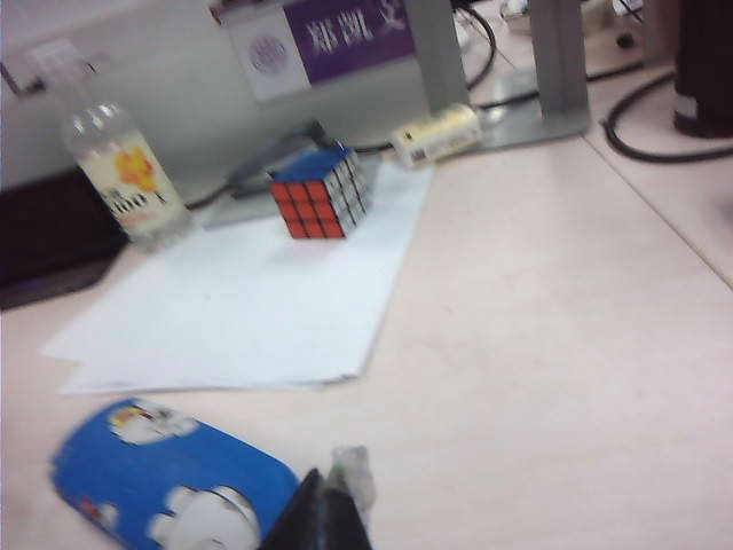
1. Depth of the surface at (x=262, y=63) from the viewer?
I'd say 53.5cm.
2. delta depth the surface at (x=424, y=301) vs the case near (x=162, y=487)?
10.0cm farther.
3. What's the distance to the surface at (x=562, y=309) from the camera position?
Roughly 30.1cm.
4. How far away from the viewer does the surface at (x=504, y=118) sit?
About 54.8cm from the camera.
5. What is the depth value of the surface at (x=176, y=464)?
Somewhere near 25.4cm.
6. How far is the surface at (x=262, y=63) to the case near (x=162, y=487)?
Around 42.8cm, point to point.
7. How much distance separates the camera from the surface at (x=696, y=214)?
The camera is 33.6cm from the surface at (x=696, y=214).
